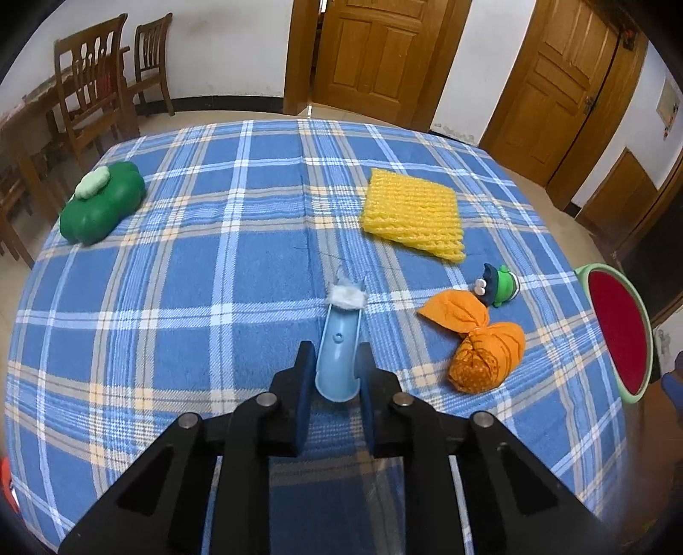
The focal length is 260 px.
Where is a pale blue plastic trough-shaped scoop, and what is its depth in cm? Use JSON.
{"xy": [337, 382], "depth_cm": 10.8}
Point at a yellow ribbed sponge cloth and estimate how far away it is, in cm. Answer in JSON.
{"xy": [409, 211], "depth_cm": 18.0}
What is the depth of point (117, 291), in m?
0.128
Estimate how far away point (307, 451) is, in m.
0.103
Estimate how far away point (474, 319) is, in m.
0.135
